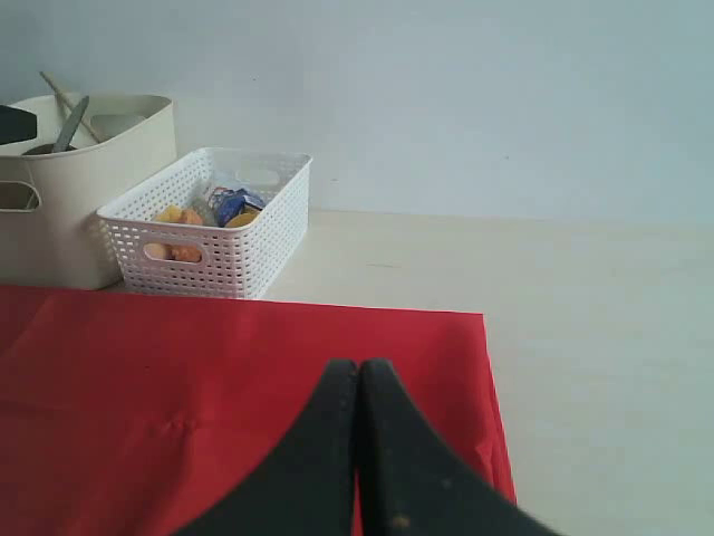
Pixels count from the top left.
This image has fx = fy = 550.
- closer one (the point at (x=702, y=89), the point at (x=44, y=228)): point at (x=44, y=228)
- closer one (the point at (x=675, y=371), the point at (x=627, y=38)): point at (x=675, y=371)
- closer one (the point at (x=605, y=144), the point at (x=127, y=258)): point at (x=127, y=258)
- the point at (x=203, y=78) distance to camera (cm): 66
